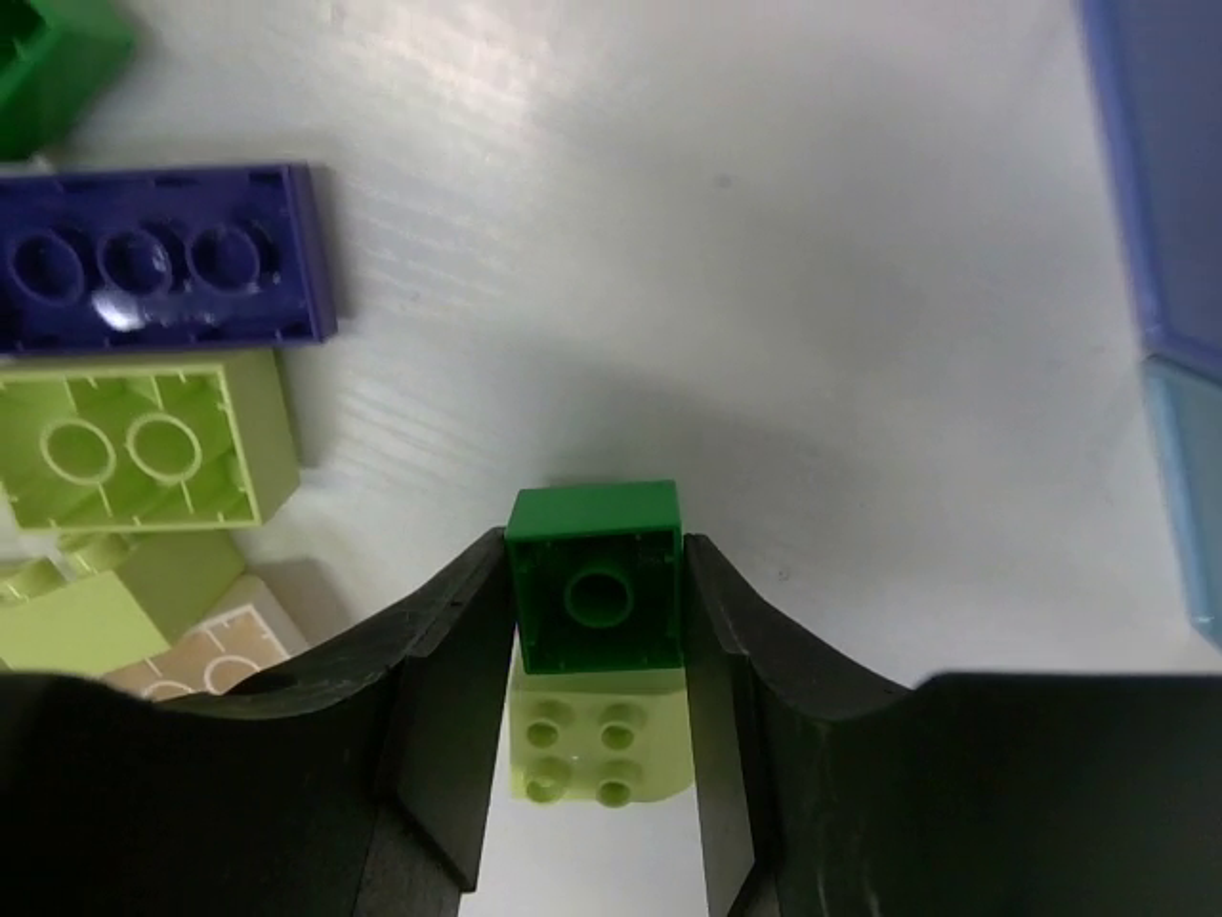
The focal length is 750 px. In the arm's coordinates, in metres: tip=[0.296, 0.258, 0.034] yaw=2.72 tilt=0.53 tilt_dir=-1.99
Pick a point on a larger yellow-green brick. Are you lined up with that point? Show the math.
Larger yellow-green brick: at (121, 600)
Where the gripper would land: (598, 549)
Gap right in the picture ≈ -0.086 m
Gap up in the picture ≈ -0.003 m
Picture right, in the arm's axes = (cos(yaw), sin(yaw)) = (cos(2.72), sin(2.72)) = (-0.912, 0.409)
Picture up, in the arm's axes = (-sin(yaw), cos(yaw)) = (-0.409, -0.912)
Move = gap right * picture right + gap up * picture up = -0.086 * (-0.912, 0.409) + (-0.003) * (-0.409, -0.912) = (0.080, -0.032) m
Target = tip + move = (0.296, 0.258) + (0.080, -0.032) = (0.376, 0.226) m
Length of the move = sqrt(0.080^2 + (-0.032)^2) = 0.086 m
Lined up (within 0.02 m)? 0.086 >= 0.02, so no
